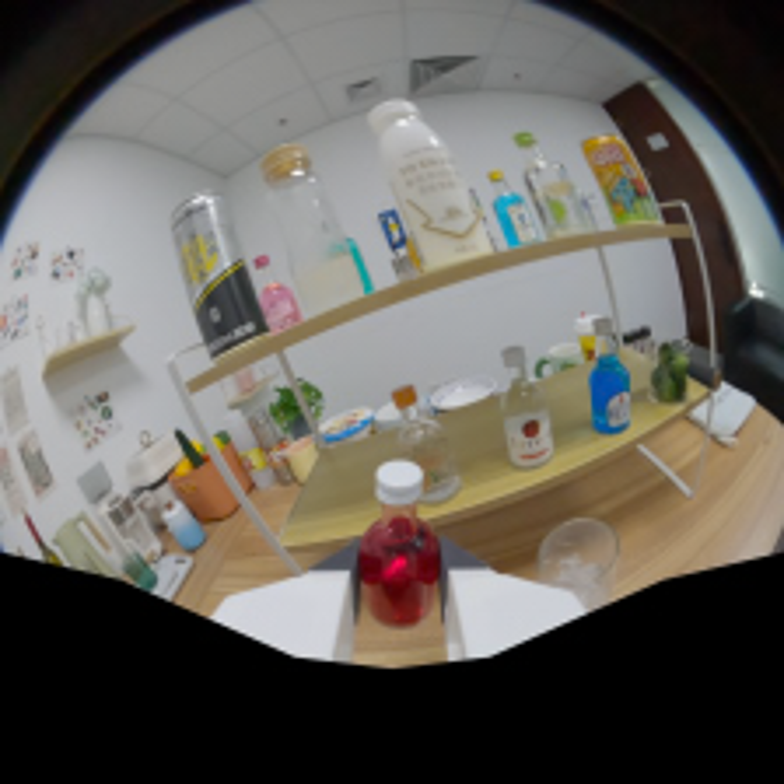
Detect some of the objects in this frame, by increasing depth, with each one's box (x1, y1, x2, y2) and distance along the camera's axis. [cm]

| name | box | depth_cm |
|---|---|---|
| clear glass liquor bottle | [514, 133, 592, 238] | 16.0 |
| white bottle | [368, 98, 494, 270] | 16.3 |
| glass bottle with cork | [259, 144, 364, 318] | 19.0 |
| black beverage can | [172, 192, 270, 357] | 19.1 |
| clear drinking glass | [539, 518, 620, 609] | 19.6 |
| blue liquid bottle | [588, 318, 630, 434] | 20.5 |
| clear glass liquor bottle | [500, 346, 553, 469] | 21.3 |
| clear glass liquor bottle | [392, 385, 462, 504] | 22.2 |
| blue liquid bottle | [486, 172, 542, 248] | 25.5 |
| two-tier wooden rack | [168, 203, 718, 574] | 29.3 |
| pink bottle | [256, 256, 301, 332] | 30.4 |
| orange box | [168, 444, 252, 522] | 60.3 |
| yellow snack canister | [242, 448, 266, 472] | 71.0 |
| green potted plant | [270, 378, 326, 441] | 141.2 |

